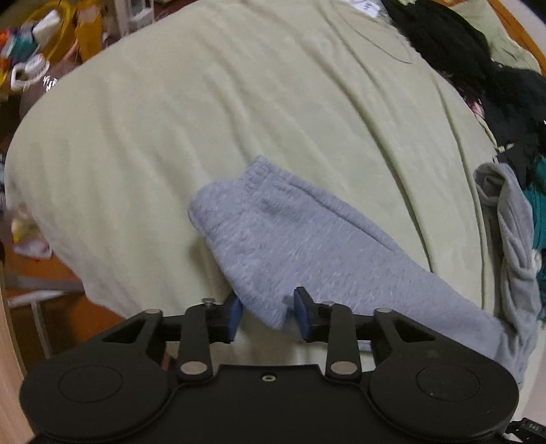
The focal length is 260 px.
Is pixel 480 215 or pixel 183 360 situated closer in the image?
pixel 183 360

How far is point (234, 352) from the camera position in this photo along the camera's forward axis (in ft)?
0.746

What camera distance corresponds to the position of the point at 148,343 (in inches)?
2.79

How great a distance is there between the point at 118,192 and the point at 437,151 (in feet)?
1.638

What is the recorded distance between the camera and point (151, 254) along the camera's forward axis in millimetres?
231

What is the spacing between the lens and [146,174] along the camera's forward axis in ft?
0.806

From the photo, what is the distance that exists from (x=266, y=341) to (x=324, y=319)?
144 mm

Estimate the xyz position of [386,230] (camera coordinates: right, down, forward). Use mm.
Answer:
(147, -10, 295)

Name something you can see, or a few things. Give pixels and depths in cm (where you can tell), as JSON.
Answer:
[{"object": "pale green bedding", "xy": [204, 101], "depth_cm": 27.6}, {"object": "grey sweatpants", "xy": [290, 246]}]

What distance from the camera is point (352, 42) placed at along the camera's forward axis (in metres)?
0.378

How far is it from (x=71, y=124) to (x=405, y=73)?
618mm

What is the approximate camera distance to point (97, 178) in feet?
0.773

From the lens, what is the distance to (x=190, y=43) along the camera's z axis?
0.950 feet

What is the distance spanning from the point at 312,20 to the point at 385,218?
420 millimetres

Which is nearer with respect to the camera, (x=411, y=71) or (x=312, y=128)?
(x=312, y=128)

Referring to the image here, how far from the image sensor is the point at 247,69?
0.297 meters

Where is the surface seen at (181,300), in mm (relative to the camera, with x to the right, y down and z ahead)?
(-83, 59, 228)

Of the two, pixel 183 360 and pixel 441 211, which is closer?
pixel 183 360
